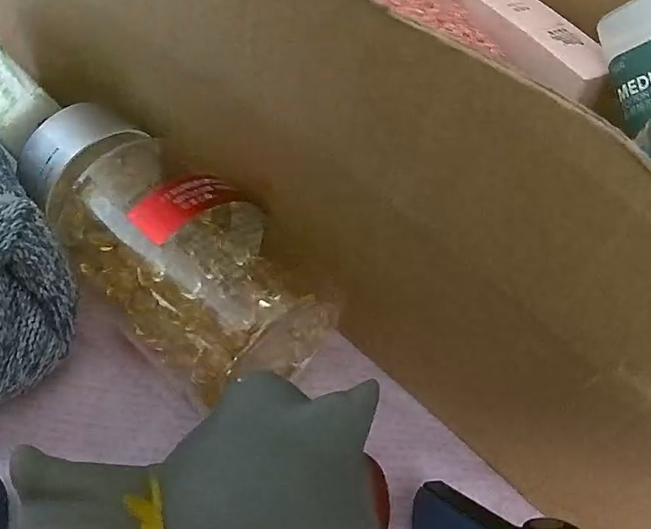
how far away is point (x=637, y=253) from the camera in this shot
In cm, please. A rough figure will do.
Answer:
Its depth is about 9 centimetres.
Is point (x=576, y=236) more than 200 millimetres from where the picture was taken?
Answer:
no
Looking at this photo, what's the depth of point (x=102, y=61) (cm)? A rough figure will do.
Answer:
The depth is 17 centimetres.
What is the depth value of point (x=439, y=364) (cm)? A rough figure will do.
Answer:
Point (x=439, y=364) sits about 15 centimetres away.
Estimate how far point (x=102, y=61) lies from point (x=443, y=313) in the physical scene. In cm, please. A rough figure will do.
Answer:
I get 12 centimetres.
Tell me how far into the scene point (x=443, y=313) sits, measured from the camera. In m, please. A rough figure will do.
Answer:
Maybe 0.13 metres.
